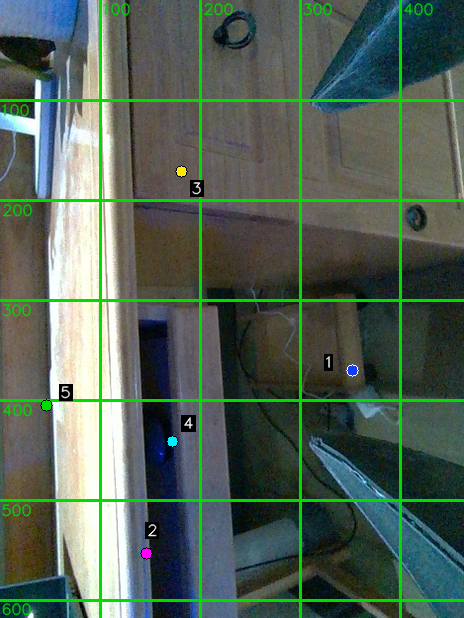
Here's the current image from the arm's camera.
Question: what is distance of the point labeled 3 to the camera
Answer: 40.1 cm

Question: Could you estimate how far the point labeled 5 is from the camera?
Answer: 78.9 cm

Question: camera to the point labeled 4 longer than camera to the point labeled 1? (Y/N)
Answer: N

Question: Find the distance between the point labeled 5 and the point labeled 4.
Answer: 52.9 cm

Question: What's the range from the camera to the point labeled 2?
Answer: 32.5 cm

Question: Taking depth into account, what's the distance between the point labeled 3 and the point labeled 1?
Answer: 71.9 cm

